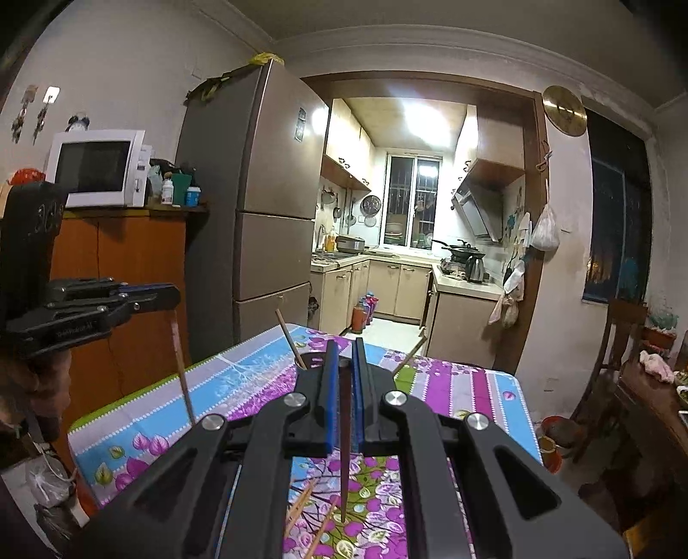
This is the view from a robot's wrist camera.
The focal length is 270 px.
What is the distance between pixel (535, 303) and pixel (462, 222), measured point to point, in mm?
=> ~2238 mm
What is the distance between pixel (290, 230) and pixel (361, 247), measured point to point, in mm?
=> ~2088 mm
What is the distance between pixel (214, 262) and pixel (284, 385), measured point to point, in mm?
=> ~708 mm
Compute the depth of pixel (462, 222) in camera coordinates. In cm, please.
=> ~319.4 cm
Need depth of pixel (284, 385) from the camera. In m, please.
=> ~0.542 m
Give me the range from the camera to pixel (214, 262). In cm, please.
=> ~101.5 cm
